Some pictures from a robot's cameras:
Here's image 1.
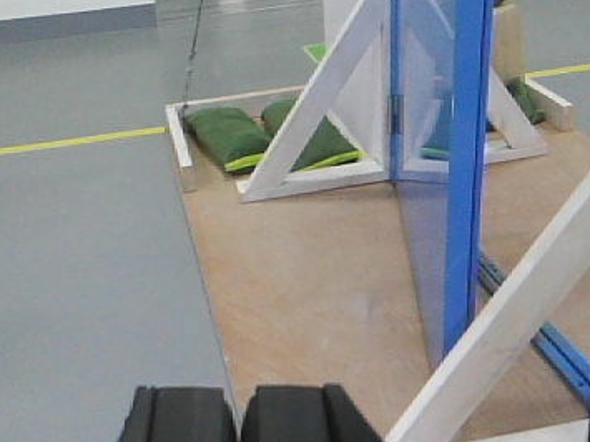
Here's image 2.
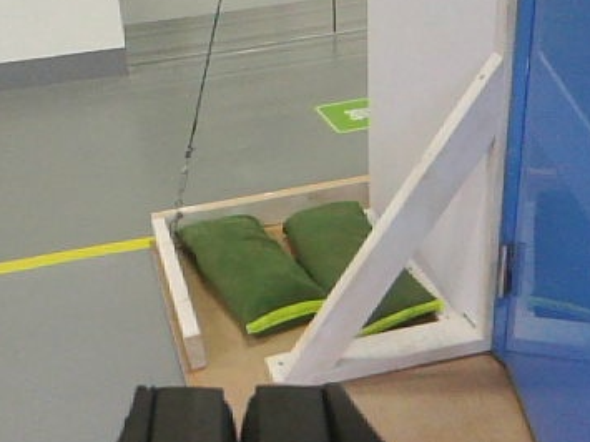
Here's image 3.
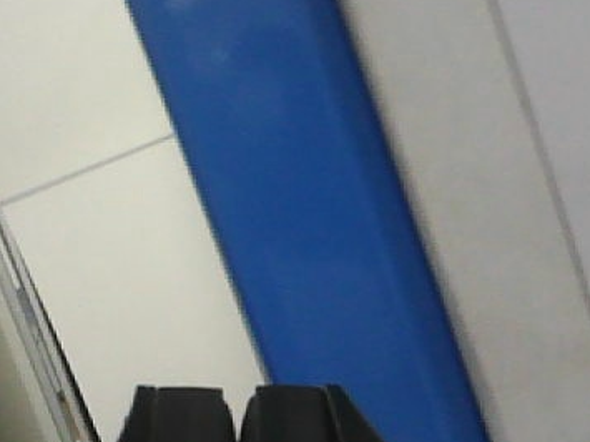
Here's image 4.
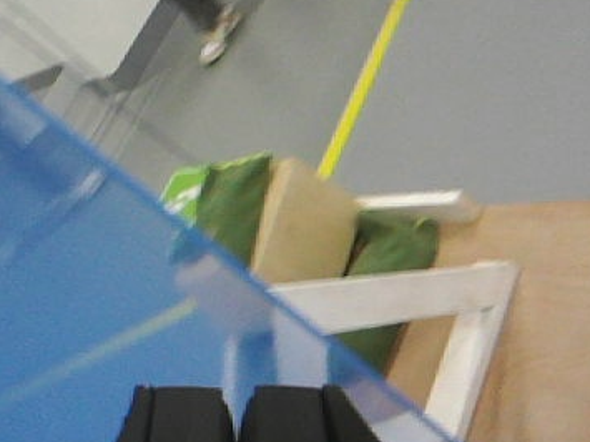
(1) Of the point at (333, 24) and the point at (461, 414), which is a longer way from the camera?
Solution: My answer is the point at (333, 24).
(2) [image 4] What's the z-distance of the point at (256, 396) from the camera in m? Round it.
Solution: The depth is 0.1 m.
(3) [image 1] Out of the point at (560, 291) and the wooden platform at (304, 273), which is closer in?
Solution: The point at (560, 291) is in front.
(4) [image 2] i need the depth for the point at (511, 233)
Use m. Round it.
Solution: 1.4 m from the camera.
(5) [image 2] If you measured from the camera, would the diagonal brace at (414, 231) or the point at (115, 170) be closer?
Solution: It's the diagonal brace at (414, 231).
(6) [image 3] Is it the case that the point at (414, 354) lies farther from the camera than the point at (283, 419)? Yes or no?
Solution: Yes.
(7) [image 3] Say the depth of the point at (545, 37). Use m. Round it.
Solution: Estimated at 0.2 m.
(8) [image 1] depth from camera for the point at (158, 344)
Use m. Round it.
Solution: Estimated at 1.7 m.
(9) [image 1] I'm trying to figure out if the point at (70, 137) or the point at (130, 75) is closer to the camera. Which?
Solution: It's the point at (70, 137).
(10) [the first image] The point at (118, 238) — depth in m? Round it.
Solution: I'd say 2.2 m.
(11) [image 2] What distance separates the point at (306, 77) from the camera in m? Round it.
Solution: It's about 3.1 m away.
